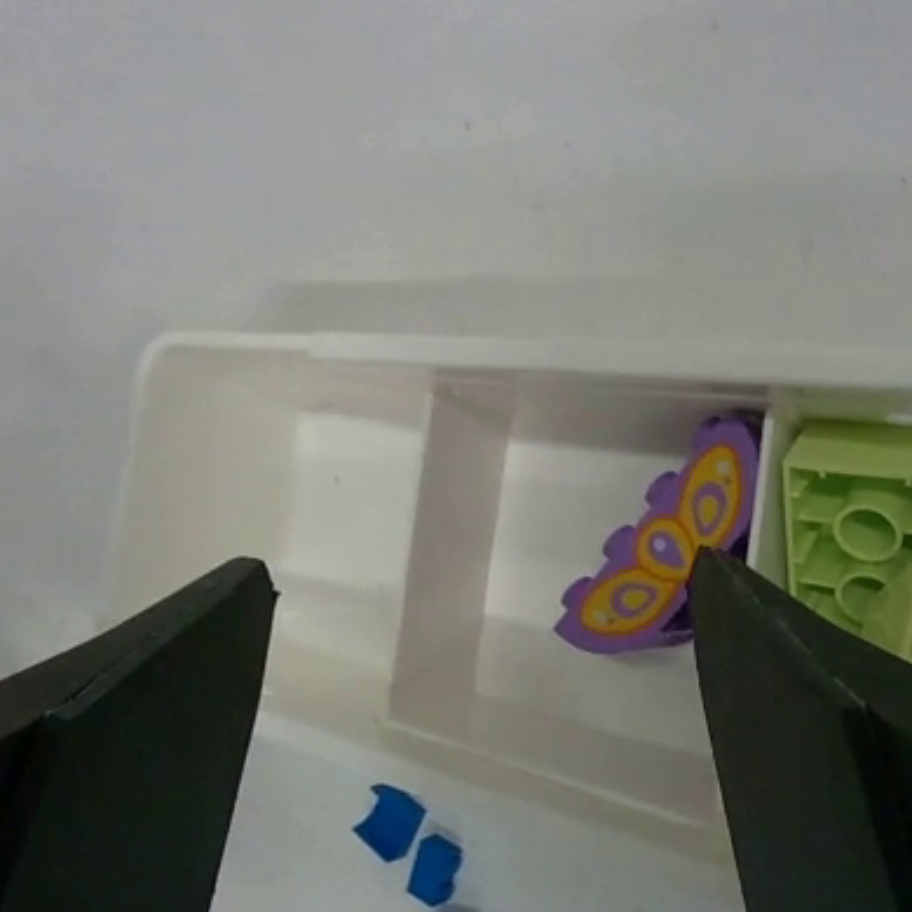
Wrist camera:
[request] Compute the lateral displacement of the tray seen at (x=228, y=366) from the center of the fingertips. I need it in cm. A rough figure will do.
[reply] Left 8 cm.
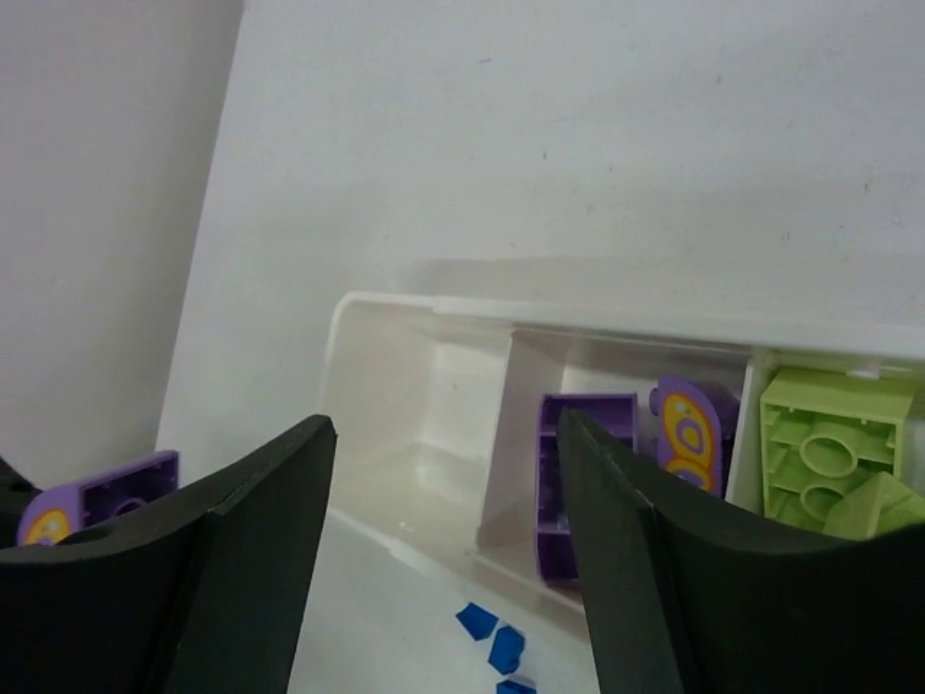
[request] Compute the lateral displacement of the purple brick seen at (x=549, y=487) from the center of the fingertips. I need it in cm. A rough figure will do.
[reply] Right 3 cm.
